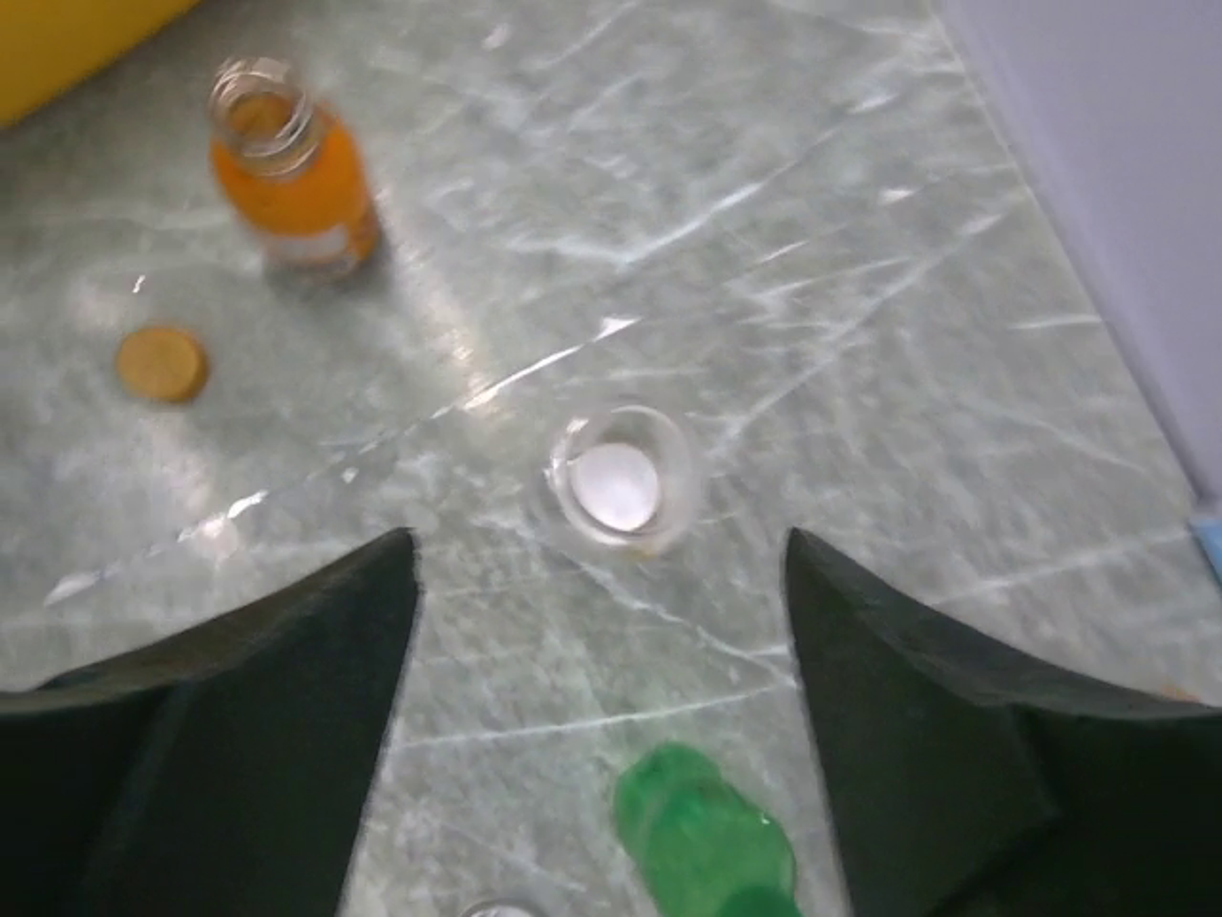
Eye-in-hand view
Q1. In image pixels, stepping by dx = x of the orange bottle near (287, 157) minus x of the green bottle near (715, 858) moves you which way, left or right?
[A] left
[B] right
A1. A

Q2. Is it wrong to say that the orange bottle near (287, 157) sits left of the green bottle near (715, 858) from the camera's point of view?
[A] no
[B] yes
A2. A

